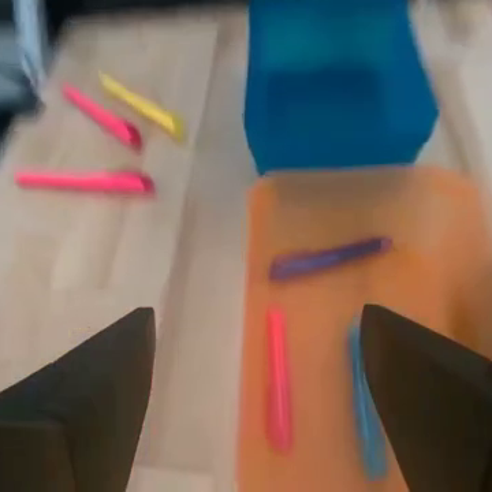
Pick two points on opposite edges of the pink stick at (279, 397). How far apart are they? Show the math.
Actual size: about 8.7 cm
Opposite edges: (279, 308), (279, 450)
Size in the image = 450 - 308 = 142 px
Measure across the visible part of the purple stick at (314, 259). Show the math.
Actual size: about 8.5 cm
Opposite edges: (269, 271), (390, 241)
Size in the image = sqrt((390 - 269)^2 + (271 - 241)^2) = 125 px
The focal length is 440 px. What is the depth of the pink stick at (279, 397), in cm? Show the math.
Depth = focal length * actual size / size in the image = 440 * 8.7 / 142 = 27.0 cm
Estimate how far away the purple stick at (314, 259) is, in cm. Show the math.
Depth = focal length * actual size / size in the image = 440 * 8.5 / 125 = 29.9 cm
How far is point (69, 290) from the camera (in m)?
0.329
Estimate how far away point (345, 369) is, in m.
0.266
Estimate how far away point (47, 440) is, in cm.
5.1
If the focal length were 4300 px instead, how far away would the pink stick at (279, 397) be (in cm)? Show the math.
Depth = focal length * actual size / size in the image = 4300 * 8.7 / 142 = 263.5 cm
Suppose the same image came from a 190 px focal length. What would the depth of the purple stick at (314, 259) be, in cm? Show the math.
Depth = focal length * actual size / size in the image = 190 * 8.5 / 125 = 12.9 cm
